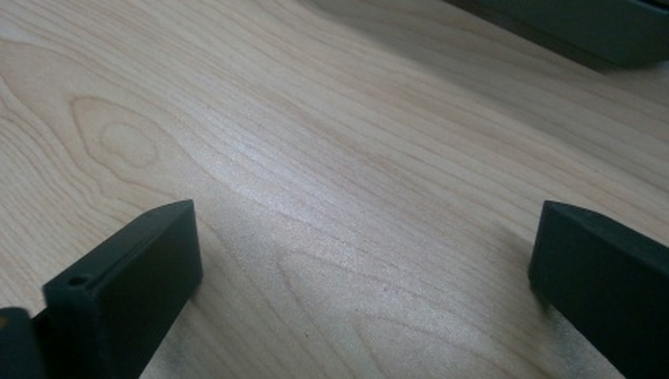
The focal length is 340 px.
Can you tell me which is farther away, the spot at (x=330, y=308) or the spot at (x=149, y=259)? Format: JSON
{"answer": "spot at (x=330, y=308)"}
What is the depth separation between the spot at (x=145, y=341) and the spot at (x=127, y=70), the farther of the two in mm? Format: JSON
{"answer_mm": 64}
Depth to the spot at (x=420, y=338), please. (Unit: mm) Format: JSON
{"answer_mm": 83}
How far away does the spot at (x=150, y=220) sit from the point where this was shot in mm? Format: JSON
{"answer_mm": 69}
Give the depth of the spot at (x=529, y=264) relative to the camera. (Unit: mm) Format: JSON
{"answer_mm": 88}
What distance is there between the spot at (x=127, y=70) and the spot at (x=420, y=338) in mm? Format: JSON
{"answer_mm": 133}
